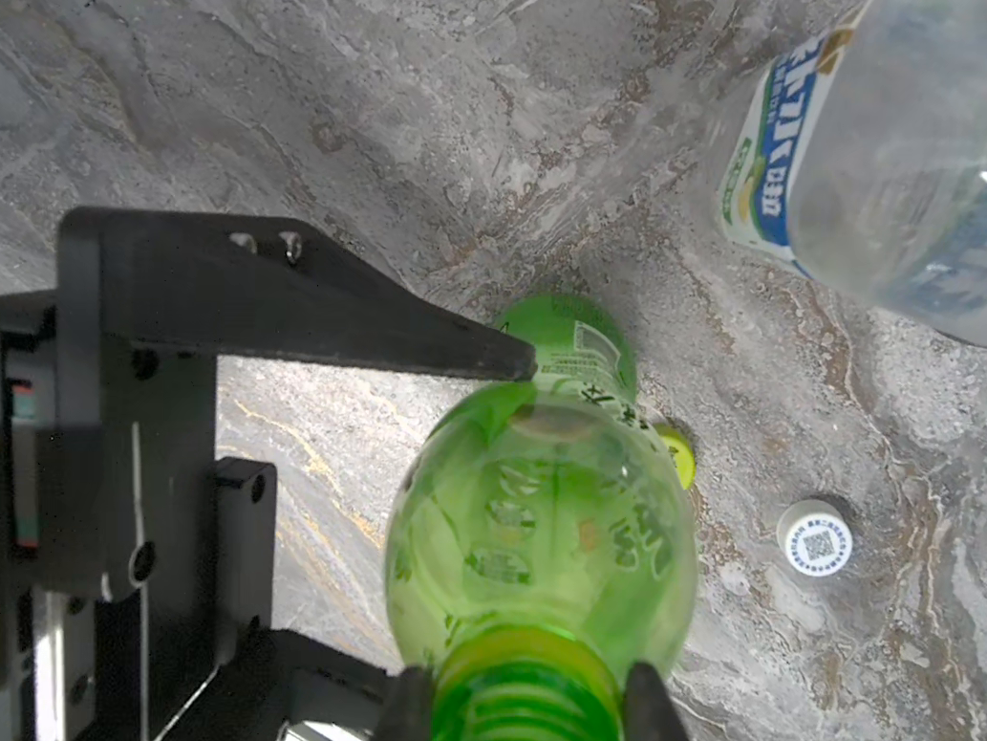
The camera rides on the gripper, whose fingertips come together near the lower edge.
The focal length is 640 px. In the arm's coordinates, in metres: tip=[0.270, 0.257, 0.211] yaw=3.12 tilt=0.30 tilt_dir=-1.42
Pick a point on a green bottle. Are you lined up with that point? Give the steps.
Green bottle: pixel (538, 664)
Where the gripper would land: (537, 706)
Gap right in the image ≈ 0.001 m
Gap up in the image ≈ 0.009 m
Image right, in the arm's axes = (cos(yaw), sin(yaw)) = (cos(3.12), sin(3.12)) = (-1.000, 0.022)
Image up, in the arm's axes = (-sin(yaw), cos(yaw)) = (-0.022, -1.000)
Move = gap right * image right + gap up * image up = 0.001 * (-1.000, 0.022) + 0.009 * (-0.022, -1.000) = (-0.001, -0.009) m
New position = tip + move = (0.270, 0.257) + (-0.001, -0.009) = (0.269, 0.248) m
Distance to move = sqrt((-0.001)^2 + (-0.009)^2) = 0.009 m
Lined up (within 0.02 m)? 0.009 < 0.02, so yes
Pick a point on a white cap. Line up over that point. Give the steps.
White cap: pixel (812, 529)
Where the gripper would land: (537, 706)
Gap right in the image ≈ 0.114 m
Gap up in the image ≈ -0.061 m (as if seen from straight overhead; perspective puts the point's pixel above the landing spot)
Image right, in the arm's axes = (cos(yaw), sin(yaw)) = (cos(3.12), sin(3.12)) = (-1.000, 0.022)
Image up, in the arm's axes = (-sin(yaw), cos(yaw)) = (-0.022, -1.000)
Move = gap right * image right + gap up * image up = 0.114 * (-1.000, 0.022) + (-0.061) * (-0.022, -1.000) = (-0.113, 0.064) m
New position = tip + move = (0.270, 0.257) + (-0.113, 0.064) = (0.157, 0.321) m
Distance to move = sqrt((-0.113)^2 + 0.064^2) = 0.130 m
Lined up already (within 0.02 m)? 0.130 >= 0.02, so no
